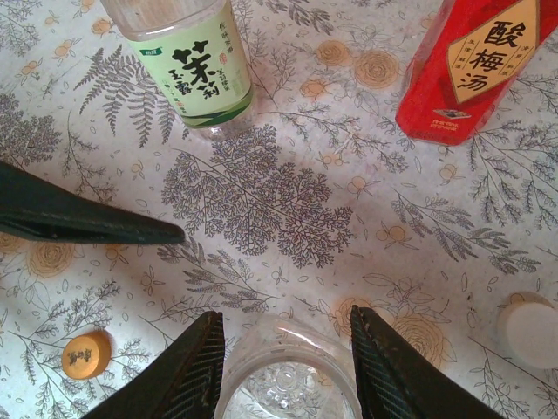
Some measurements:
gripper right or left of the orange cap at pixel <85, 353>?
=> right
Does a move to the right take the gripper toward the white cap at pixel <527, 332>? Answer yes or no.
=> yes
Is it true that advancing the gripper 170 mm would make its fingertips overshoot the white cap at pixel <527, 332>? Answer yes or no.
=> yes
